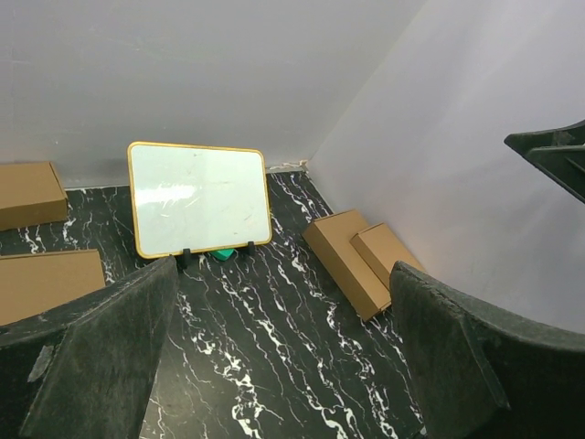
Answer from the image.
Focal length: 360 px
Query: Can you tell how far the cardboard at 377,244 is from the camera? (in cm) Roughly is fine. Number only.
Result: 88
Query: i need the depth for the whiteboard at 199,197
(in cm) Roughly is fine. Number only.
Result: 71
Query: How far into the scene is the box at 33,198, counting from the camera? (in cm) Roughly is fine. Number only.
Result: 58
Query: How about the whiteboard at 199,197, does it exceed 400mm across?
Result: no
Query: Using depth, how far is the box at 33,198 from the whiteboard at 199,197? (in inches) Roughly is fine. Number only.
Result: 11
